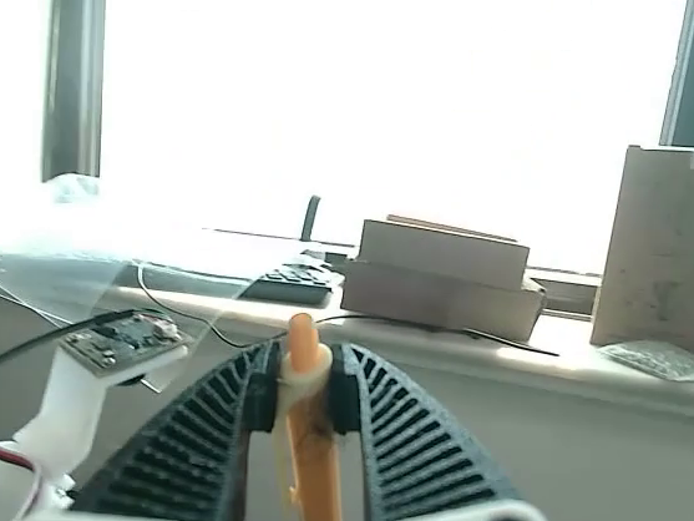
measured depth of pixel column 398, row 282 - 0.576 metres
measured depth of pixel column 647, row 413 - 0.508 metres
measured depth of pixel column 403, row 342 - 0.534 metres
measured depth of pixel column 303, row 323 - 0.130 metres
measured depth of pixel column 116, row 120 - 0.857 metres
